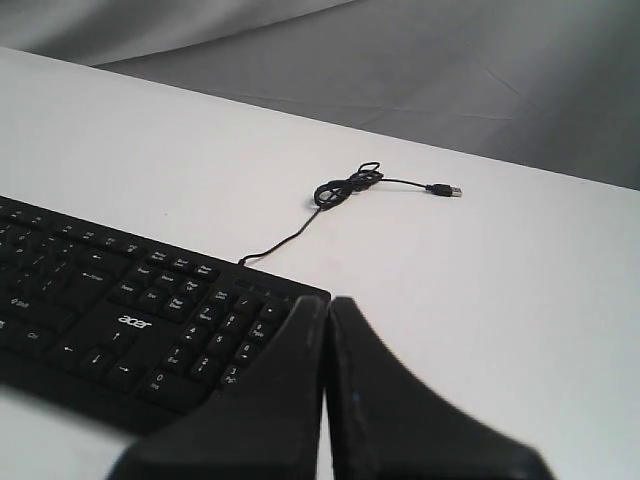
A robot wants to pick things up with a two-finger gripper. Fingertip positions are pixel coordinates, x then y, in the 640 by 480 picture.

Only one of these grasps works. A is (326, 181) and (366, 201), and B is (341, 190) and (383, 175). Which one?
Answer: A

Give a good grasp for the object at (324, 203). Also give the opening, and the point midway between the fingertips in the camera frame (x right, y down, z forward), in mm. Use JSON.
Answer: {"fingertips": [[340, 171], [387, 194]], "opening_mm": 63, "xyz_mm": [47, -40, 529]}

